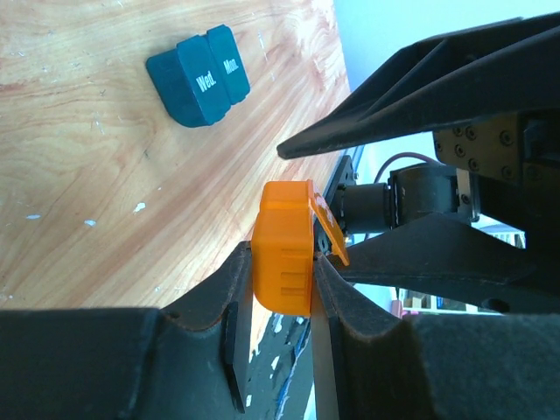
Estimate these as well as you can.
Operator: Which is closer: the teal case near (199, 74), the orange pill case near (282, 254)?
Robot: The orange pill case.
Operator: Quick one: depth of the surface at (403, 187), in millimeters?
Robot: It's about 376 millimeters away.
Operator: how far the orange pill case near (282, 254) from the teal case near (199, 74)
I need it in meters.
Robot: Straight line: 0.101 meters.
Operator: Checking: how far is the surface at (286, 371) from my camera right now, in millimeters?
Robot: The camera is 287 millimeters from the surface at (286, 371).
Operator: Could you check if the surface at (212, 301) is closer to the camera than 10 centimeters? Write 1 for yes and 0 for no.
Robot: 1
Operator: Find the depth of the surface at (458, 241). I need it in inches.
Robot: It's about 6.1 inches away.
